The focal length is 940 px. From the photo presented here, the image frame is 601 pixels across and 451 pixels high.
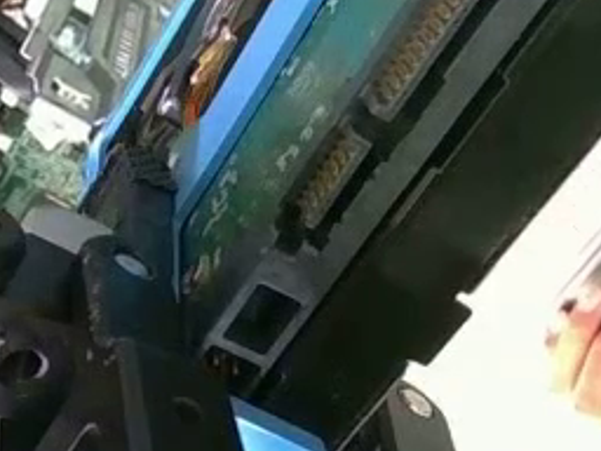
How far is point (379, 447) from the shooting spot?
112 millimetres

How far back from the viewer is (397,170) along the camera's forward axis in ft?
0.36

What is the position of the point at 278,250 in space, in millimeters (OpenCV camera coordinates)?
(-3, 3, 112)

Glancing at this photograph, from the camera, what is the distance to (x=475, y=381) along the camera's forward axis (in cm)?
51.3

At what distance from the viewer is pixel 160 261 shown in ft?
0.41

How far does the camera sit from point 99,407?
9.1cm

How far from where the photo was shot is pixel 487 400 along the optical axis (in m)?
0.52

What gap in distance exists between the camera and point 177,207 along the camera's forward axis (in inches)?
5.70

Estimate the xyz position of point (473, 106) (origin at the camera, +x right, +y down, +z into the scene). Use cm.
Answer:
(1.8, -1.3, 10.6)

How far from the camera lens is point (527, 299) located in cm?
49.3

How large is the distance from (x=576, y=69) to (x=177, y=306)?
0.175 feet

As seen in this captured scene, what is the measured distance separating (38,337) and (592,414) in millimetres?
392

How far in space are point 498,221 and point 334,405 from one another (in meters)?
0.03

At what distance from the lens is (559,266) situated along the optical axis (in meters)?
0.49

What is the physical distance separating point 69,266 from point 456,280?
47 mm

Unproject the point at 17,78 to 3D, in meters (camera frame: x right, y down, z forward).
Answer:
(-0.098, -0.051, 0.317)
